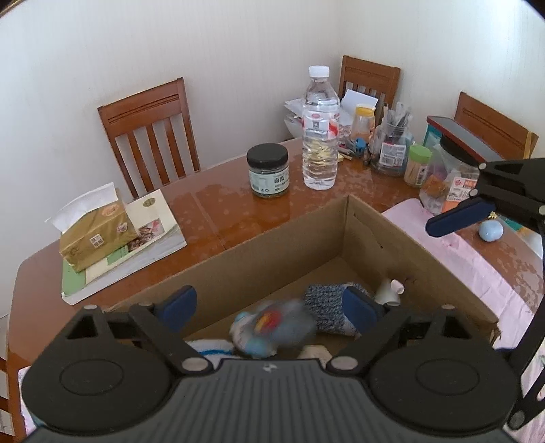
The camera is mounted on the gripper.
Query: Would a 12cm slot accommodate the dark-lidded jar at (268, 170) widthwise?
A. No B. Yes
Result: B
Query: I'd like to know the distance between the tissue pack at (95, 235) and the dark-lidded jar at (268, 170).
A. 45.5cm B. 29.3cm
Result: B
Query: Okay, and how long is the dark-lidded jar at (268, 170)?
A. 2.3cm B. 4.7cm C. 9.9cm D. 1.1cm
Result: C
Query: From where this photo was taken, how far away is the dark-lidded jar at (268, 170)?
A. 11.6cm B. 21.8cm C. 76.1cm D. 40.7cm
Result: D
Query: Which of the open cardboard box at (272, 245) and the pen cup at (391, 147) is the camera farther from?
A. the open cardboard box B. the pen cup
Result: B
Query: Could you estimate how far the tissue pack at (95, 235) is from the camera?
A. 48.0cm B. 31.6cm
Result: B
